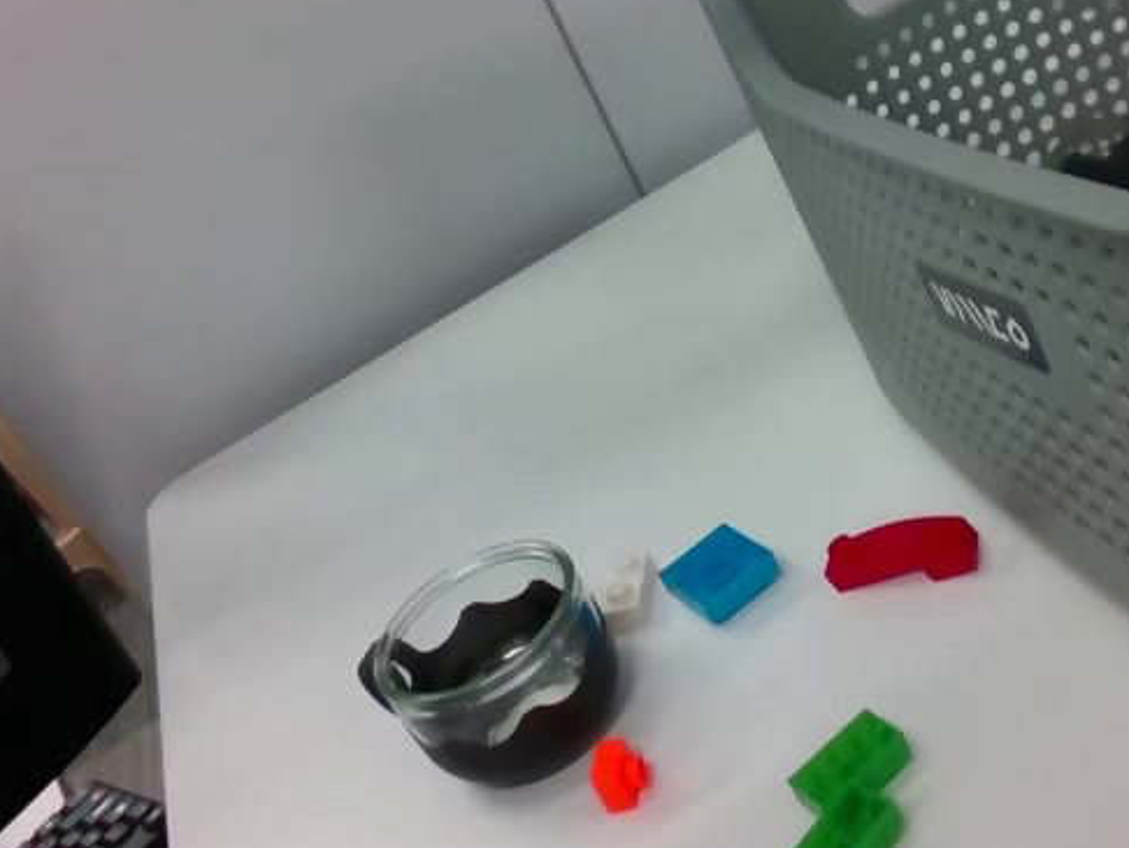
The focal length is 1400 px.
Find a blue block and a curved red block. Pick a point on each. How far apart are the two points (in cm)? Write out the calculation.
Blue block: pixel (721, 572), depth ≈ 49.8 cm
Curved red block: pixel (902, 554), depth ≈ 46.4 cm
Difference across the image ≈ 5.8 cm
Depth difference = 49.8 − 46.4 = 3.4 cm
Total distance = √(difference across the image² + depth difference²) = √(5.8² + 3.4²) = 6.7 cm
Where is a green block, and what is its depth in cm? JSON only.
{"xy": [849, 832], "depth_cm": 38.2}
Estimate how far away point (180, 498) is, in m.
0.801
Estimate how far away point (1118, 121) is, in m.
0.576
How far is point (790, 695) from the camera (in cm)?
44.7
